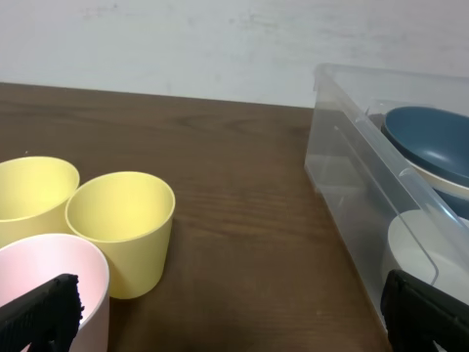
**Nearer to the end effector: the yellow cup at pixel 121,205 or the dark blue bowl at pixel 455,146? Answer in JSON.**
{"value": "yellow cup"}

